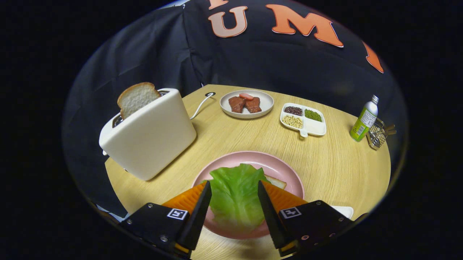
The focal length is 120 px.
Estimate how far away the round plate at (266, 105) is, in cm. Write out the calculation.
Physical size ≈ 20.8 cm
Opposite edges: (220, 104), (273, 104)
Size in the image = 273 - 220 = 53 px
Distance = focal length · physical size / size in the image = 120 · 20.8 / 53 = 47.1 cm
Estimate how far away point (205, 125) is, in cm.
38.5
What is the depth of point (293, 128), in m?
0.323
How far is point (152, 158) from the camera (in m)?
0.210
